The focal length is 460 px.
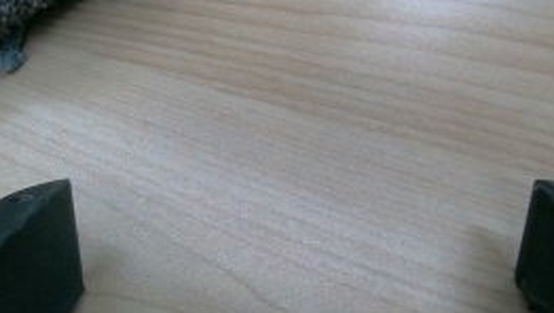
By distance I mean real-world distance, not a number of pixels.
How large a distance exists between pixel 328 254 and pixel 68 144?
0.067 metres

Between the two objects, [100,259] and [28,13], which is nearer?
[100,259]

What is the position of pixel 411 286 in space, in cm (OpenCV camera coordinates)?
(2.8, 2.7, 9.7)

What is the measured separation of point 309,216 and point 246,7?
0.066 meters

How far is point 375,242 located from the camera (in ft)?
0.332

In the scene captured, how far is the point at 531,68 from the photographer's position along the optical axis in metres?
0.126

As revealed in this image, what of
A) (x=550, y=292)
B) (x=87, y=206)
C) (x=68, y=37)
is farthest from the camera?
(x=68, y=37)

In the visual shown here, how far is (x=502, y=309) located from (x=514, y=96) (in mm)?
56

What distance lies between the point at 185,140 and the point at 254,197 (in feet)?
0.075

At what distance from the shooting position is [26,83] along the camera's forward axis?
0.118m

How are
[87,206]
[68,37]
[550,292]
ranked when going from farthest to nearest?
[68,37] → [87,206] → [550,292]

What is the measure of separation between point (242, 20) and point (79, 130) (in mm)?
54

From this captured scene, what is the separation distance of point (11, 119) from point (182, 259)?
0.191 ft

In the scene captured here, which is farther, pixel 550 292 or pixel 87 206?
pixel 87 206

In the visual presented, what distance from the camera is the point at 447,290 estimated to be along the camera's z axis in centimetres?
9.7

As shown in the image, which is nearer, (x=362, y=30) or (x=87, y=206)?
(x=87, y=206)

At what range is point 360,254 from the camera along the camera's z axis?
100 millimetres

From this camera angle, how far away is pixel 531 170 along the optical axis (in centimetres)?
11.1

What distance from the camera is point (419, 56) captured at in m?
0.127

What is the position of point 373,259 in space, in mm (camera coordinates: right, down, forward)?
(21, 22, 99)

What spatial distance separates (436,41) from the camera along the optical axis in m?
0.129

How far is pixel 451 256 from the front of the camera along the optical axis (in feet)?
0.329

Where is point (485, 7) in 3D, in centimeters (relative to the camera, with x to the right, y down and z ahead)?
(6.0, -4.3, 13.6)
